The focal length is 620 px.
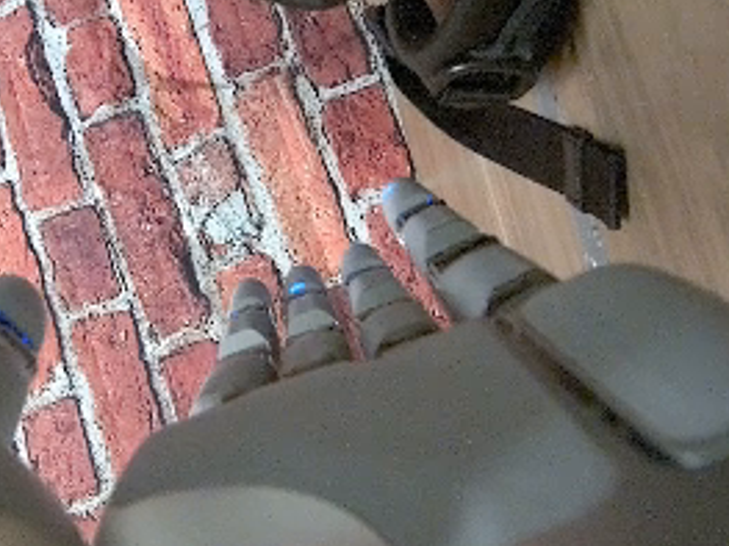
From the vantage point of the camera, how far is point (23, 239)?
51.0 centimetres

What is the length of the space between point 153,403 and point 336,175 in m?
0.242

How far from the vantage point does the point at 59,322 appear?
0.516 metres

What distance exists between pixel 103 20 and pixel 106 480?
382 millimetres

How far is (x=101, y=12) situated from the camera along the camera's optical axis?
1.688 ft

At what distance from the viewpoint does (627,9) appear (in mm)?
205

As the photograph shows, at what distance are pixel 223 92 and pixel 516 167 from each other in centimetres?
31.6

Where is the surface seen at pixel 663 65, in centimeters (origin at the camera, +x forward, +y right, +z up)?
(19.8, 8.3, 5.6)

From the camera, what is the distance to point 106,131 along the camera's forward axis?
515 mm

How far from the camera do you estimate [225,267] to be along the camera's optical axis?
528 millimetres

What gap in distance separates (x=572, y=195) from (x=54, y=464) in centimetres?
47.3

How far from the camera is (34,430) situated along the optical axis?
0.513 meters

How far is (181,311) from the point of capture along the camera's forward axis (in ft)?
1.726

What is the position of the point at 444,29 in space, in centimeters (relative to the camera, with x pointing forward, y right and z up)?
(21.6, 2.5, 7.7)

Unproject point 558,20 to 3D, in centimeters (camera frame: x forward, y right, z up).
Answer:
(23.8, 6.7, 8.5)

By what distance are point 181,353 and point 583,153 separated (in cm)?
38.4

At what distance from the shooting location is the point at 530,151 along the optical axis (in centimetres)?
28.1
